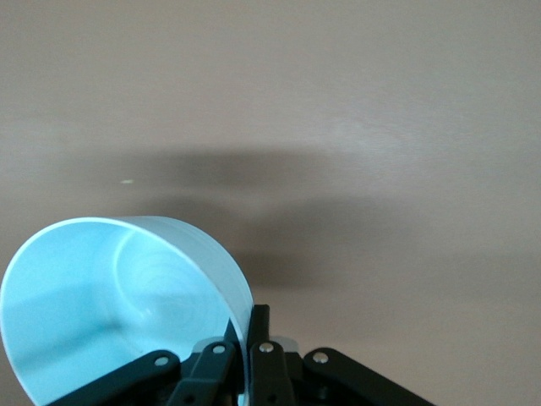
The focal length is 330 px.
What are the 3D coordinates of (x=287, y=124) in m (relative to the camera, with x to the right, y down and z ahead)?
(0.012, -0.061, 0.250)

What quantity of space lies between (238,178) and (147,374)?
0.174m

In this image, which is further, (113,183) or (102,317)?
(113,183)

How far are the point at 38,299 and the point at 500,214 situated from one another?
29.8 cm

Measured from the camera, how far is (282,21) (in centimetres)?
24.2

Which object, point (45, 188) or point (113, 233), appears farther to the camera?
point (45, 188)

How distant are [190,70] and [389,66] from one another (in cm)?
15.0

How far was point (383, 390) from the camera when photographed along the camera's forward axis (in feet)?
0.305

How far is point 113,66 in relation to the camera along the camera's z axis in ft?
0.840

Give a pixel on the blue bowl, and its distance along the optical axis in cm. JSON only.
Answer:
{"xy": [109, 295], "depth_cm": 17.6}

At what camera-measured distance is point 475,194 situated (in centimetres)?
24.5

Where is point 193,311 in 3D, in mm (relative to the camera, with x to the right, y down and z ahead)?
(-43, 58, 175)

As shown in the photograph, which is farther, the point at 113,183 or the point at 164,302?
the point at 113,183

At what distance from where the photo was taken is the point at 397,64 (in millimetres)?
239

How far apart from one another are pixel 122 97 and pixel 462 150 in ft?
0.870

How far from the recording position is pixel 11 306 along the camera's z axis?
136 millimetres

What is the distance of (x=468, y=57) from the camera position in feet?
0.767

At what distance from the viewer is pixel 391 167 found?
248 millimetres
